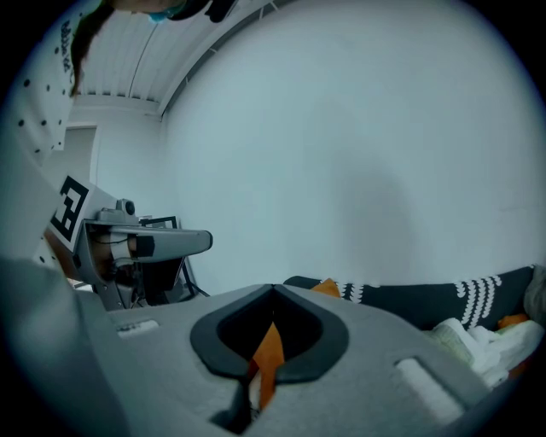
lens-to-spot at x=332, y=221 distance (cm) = 46.5
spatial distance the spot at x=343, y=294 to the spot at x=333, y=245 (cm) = 19.2
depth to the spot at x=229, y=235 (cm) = 79.6
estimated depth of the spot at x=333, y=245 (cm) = 47.2
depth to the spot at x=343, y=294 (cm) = 41.1
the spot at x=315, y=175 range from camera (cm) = 47.3
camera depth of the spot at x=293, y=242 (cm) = 56.5
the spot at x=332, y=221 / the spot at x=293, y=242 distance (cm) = 19.3
